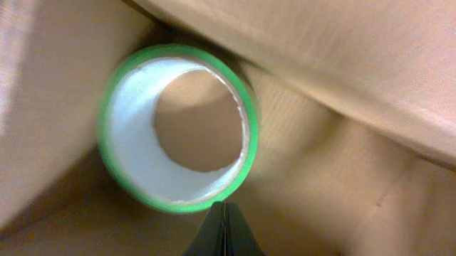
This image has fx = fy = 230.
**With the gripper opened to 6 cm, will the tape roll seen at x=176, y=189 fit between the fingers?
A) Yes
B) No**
B) No

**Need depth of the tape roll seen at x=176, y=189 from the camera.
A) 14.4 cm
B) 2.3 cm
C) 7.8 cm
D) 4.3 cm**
A) 14.4 cm

